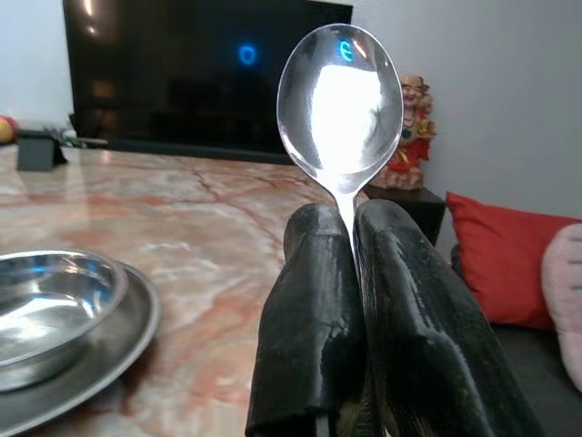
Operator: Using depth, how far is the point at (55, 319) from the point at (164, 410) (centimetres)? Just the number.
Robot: 13.0
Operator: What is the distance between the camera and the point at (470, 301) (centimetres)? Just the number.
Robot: 6.6
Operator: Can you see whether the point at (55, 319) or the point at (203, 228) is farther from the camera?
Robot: point at (203, 228)
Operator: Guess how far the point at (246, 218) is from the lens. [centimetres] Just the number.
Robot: 58.4
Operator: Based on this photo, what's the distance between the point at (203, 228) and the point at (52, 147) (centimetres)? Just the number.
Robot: 42.8
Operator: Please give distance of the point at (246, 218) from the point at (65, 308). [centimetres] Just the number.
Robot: 31.2
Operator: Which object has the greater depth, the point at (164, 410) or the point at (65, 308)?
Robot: point at (65, 308)
